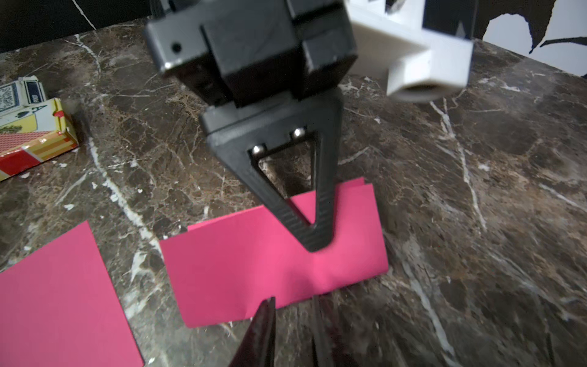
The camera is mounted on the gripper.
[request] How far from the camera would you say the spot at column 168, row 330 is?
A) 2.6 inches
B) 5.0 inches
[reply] B)
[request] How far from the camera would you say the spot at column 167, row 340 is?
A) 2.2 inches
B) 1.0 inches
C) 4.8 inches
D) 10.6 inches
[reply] C)
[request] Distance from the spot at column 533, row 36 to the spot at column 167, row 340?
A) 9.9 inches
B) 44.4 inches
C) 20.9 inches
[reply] C)
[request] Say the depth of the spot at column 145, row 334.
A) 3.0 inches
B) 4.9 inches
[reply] B)
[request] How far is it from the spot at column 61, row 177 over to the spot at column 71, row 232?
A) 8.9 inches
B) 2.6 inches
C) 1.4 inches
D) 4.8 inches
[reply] B)
